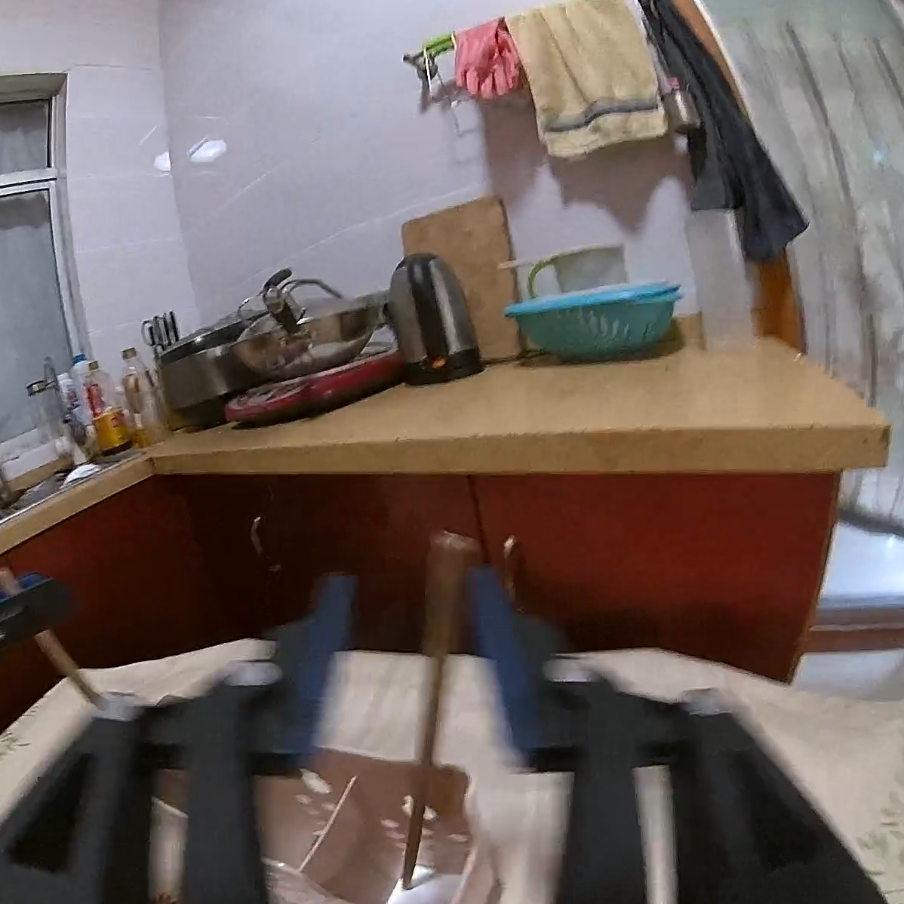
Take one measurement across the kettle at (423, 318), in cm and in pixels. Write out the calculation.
Actual size ≈ 13.6 cm
Edges: (392, 327), (467, 308)
Size in the image = √((467 - 392)² + (327 - 308)²) = 77 px
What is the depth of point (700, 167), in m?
0.565
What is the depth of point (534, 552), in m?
0.463
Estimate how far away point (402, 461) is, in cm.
49.0
